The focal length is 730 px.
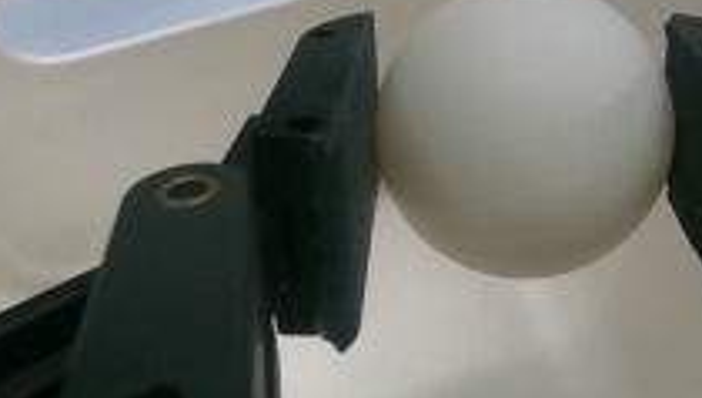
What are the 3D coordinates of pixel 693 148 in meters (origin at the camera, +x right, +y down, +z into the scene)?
(0.047, -0.007, 0.094)

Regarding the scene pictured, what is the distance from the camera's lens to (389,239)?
0.24 m

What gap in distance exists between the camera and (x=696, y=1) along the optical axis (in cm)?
11.8

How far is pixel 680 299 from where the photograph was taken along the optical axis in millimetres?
183

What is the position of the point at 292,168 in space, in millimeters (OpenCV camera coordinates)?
(-6, -3, 81)

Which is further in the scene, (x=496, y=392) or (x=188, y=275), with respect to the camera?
(x=496, y=392)

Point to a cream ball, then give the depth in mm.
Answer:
(526, 132), 97 mm

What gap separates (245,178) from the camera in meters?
0.08

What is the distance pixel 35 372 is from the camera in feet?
0.25

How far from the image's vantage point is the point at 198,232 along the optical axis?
0.240ft

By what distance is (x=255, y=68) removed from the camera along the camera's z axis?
19.7cm

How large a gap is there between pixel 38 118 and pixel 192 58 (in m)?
0.04

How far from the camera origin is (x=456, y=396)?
21.9 centimetres

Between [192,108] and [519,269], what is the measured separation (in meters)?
0.12

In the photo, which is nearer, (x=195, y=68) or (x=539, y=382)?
(x=195, y=68)
